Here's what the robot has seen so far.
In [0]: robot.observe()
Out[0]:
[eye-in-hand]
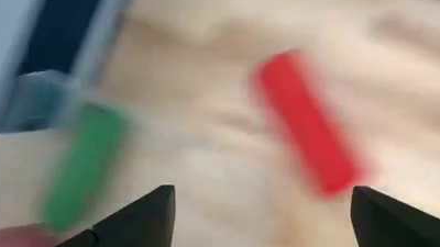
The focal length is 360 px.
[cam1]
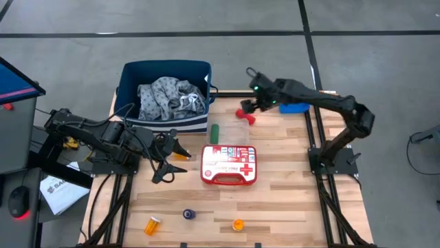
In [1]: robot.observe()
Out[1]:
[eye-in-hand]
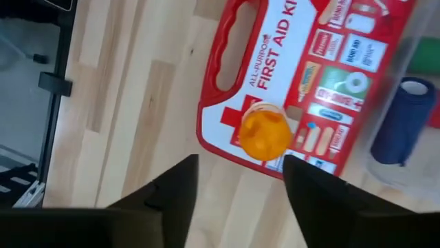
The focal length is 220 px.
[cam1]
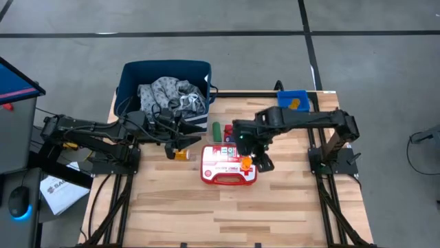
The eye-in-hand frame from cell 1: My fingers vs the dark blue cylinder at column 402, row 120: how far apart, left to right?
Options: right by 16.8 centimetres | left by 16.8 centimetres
right by 16.8 centimetres

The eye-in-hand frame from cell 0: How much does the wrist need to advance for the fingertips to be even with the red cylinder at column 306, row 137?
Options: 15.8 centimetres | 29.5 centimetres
15.8 centimetres

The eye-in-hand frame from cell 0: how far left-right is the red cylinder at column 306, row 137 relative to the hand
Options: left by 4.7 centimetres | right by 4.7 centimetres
right by 4.7 centimetres

